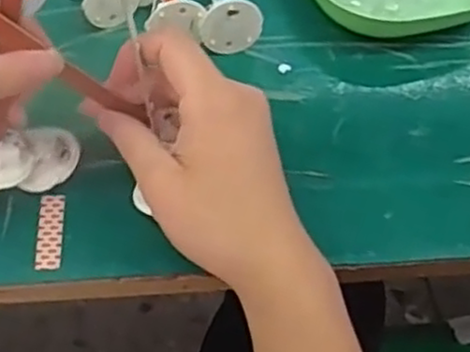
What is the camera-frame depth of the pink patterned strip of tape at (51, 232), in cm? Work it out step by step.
Edge pixels: (53, 194), (47, 270)
True size parallel to the image plane ≈ 3.9 cm
Size in the image = sqrt((53 - 47)^2 + (270 - 194)^2) = 76 px
Focal length ≈ 730 px
Depth = focal length * true size / size in the image = 730 * 3.9 / 76 = 37.5 cm
